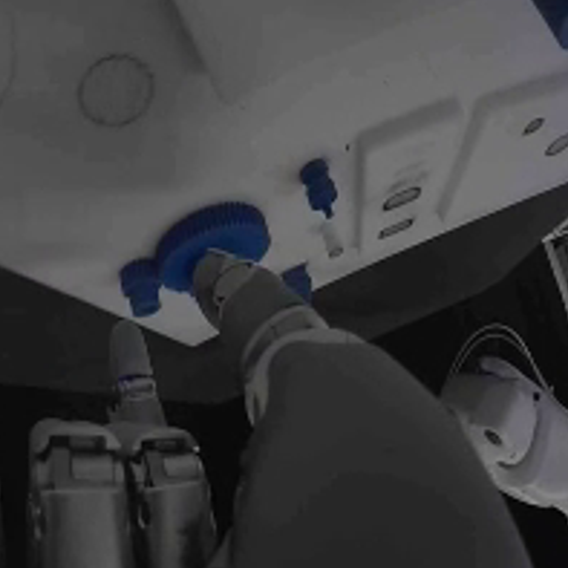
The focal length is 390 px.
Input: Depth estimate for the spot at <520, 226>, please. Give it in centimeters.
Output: approx. 40.2 cm
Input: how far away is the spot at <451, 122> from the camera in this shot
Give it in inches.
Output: approx. 6.9 in
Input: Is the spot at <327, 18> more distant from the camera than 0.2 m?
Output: no
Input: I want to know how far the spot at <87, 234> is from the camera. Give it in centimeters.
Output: approx. 15.5 cm
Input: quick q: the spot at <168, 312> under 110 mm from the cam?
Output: no
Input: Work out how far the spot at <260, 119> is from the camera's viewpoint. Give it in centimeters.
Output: approx. 14.5 cm
